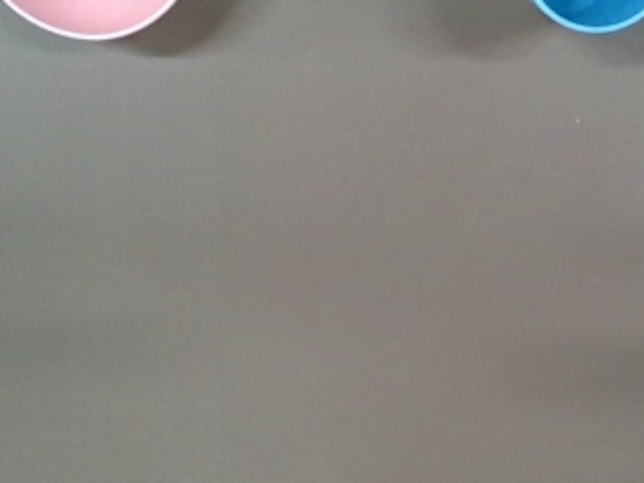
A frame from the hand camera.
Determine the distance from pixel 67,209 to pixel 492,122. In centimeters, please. Just about 29.5 centimeters.
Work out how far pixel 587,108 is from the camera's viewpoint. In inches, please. It's roughly 20.3 inches from the lens.
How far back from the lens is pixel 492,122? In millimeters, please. About 526 millimeters.
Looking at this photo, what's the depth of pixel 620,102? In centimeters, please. Looks like 51.3 centimeters.
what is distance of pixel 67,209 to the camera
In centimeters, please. I'd say 57.7 centimeters.
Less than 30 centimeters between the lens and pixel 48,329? no
